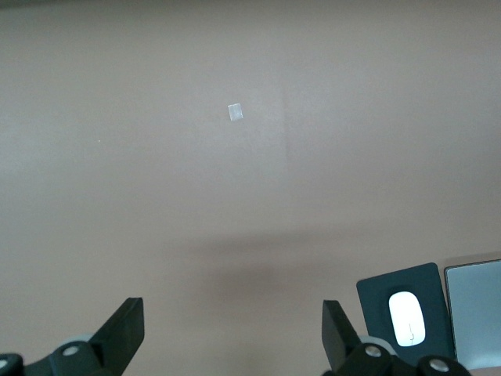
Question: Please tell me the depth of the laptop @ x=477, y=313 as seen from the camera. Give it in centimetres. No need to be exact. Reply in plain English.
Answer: The camera is separated from the laptop @ x=477, y=313 by 59 centimetres.

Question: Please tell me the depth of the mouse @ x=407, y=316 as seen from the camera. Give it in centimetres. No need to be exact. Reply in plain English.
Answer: The camera is separated from the mouse @ x=407, y=316 by 59 centimetres.

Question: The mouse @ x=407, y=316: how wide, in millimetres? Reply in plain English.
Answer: Side to side, the width of the mouse @ x=407, y=316 is about 58 millimetres.

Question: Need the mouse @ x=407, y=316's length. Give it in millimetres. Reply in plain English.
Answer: Taking its longest dimension, the mouse @ x=407, y=316 measures about 111 millimetres.

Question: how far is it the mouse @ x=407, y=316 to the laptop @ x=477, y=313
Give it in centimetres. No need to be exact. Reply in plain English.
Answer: The mouse @ x=407, y=316 and the laptop @ x=477, y=313 sit about 14 centimetres from each other.

